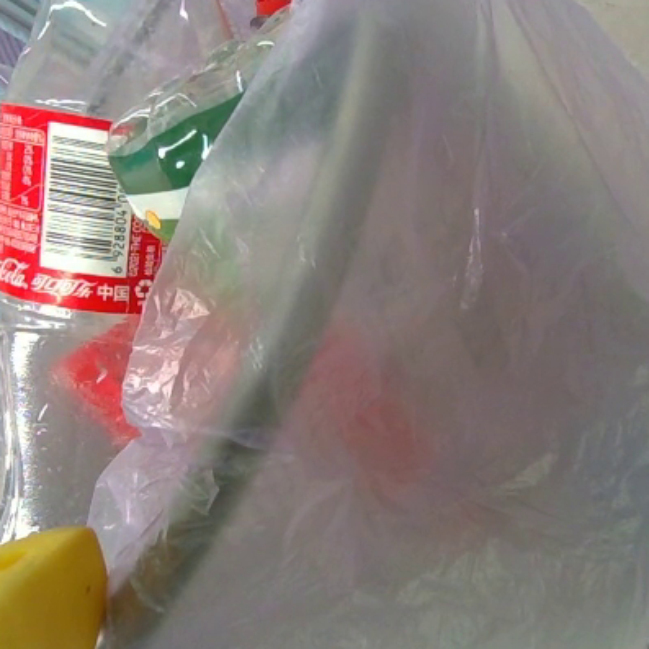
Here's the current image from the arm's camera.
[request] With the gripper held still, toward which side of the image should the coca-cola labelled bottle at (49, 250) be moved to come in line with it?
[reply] right
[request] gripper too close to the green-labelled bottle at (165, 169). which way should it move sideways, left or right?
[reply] right
